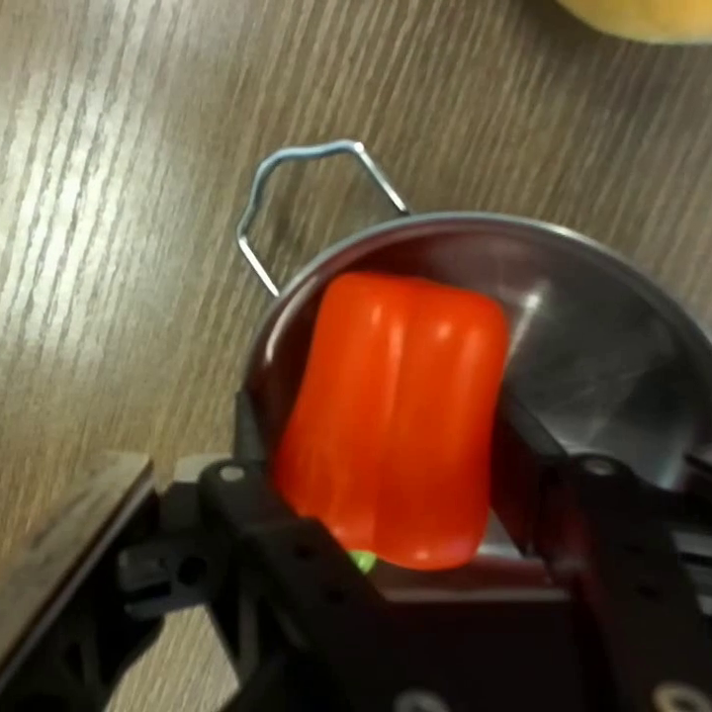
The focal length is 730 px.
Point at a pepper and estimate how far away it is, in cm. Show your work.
Location: (394, 416)
Edge pixels: (366, 551), (435, 282)
Size in pixels = √((435 − 366)² + (551 − 282)²) = 278 px
Physical size ≈ 5.6 cm
Depth = focal length × physical size ÷ size in pixels = 730 × 5.6 ÷ 278 = 14.7 cm
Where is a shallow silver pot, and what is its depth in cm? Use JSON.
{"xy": [605, 346], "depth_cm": 16.8}
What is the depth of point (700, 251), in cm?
17.6
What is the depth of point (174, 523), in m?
0.119
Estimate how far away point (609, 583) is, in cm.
8.9
